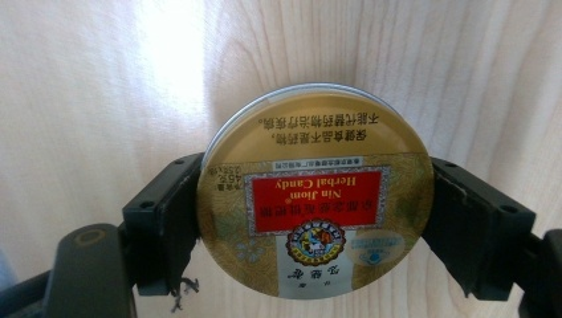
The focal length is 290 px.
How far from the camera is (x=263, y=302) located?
0.544 ft

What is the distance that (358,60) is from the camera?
0.11 m

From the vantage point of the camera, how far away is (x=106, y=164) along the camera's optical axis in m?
0.12

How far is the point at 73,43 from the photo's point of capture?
0.342 feet

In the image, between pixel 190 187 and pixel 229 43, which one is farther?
pixel 229 43

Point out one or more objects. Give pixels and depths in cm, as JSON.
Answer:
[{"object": "round gold candy tin", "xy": [316, 192], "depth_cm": 7.9}]

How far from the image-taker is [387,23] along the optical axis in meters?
0.10

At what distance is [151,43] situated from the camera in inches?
4.13

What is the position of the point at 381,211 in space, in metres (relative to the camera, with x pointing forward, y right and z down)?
(0.082, 0.029, 0.015)

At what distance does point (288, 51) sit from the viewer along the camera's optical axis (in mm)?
108

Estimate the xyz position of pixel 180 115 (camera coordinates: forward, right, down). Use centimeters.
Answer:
(11.7, -4.0, -1.7)

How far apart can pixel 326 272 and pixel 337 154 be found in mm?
39

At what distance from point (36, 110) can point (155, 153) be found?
48mm

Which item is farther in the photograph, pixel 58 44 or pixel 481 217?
pixel 58 44

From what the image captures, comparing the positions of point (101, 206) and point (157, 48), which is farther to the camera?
point (101, 206)

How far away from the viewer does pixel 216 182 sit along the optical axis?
0.08m

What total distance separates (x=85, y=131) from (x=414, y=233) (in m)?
0.13
